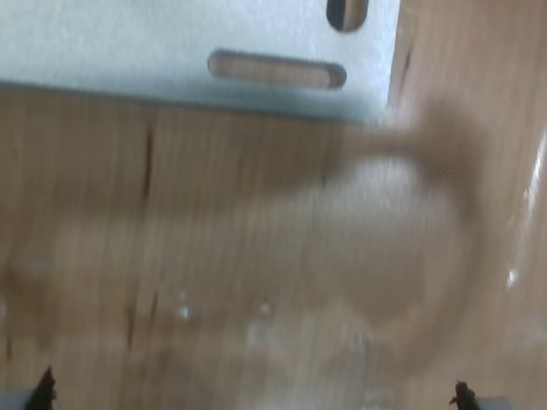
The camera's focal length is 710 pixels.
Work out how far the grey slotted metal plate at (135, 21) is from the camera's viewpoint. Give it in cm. 16
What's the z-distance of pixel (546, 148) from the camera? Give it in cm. 18
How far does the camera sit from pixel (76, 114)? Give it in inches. 7
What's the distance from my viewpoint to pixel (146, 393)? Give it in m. 0.18
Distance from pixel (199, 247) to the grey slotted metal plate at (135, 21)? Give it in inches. 2
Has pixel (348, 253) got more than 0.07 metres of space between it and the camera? Yes
